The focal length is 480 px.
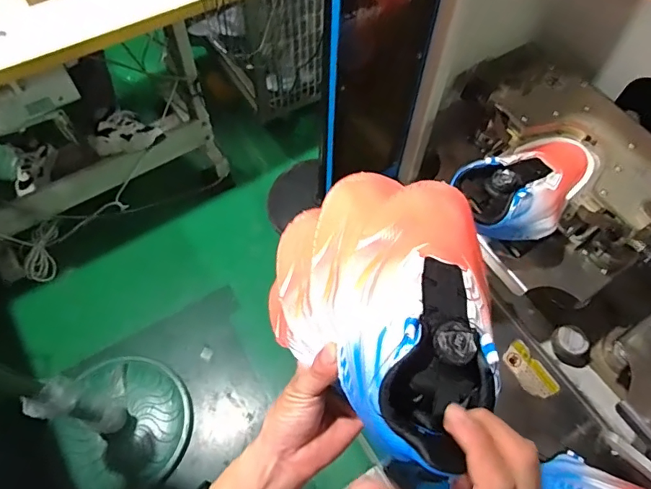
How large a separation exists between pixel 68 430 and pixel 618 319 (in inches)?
57.52

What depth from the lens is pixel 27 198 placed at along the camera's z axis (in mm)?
1610

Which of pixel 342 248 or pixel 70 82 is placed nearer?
pixel 342 248

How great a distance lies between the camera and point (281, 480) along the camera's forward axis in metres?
0.392

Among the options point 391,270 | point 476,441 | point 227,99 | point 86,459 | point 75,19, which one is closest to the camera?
point 476,441

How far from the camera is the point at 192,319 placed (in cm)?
165.7

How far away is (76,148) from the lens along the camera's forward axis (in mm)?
1919

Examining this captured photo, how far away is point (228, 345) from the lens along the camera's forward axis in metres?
1.637

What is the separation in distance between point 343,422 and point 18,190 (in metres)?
1.728

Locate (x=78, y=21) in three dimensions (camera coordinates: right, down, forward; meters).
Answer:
(-0.613, -0.553, 1.218)

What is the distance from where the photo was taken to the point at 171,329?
1626 mm

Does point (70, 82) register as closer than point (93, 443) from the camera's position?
Yes

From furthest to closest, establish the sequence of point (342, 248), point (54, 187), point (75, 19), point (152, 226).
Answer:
1. point (152, 226)
2. point (54, 187)
3. point (75, 19)
4. point (342, 248)

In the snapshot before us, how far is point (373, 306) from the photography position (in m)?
0.337

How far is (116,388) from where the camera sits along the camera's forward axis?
4.872 ft

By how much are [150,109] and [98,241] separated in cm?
66.3

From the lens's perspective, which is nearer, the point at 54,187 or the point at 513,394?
the point at 513,394

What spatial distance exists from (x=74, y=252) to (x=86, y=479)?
0.792m

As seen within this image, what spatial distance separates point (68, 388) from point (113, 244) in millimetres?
851

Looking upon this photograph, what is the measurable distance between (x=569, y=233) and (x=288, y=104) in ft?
4.787

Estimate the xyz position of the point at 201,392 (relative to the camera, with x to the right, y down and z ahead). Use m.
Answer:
(-0.400, 0.480, 1.557)

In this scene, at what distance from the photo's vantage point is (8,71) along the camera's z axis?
1133 millimetres

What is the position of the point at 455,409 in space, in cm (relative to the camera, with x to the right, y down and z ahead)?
(7.7, 9.8, 27.9)
